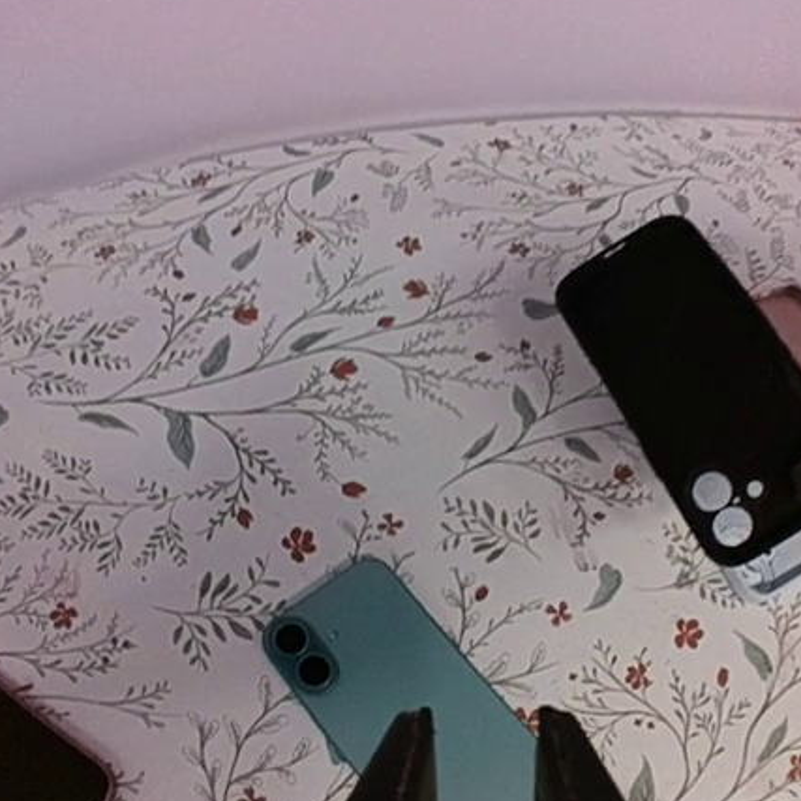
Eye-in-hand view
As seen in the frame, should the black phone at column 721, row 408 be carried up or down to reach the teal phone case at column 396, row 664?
down

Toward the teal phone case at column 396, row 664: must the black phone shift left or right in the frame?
left

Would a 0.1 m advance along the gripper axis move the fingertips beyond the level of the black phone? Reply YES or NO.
NO

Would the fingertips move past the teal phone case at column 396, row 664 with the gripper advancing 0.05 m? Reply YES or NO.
NO

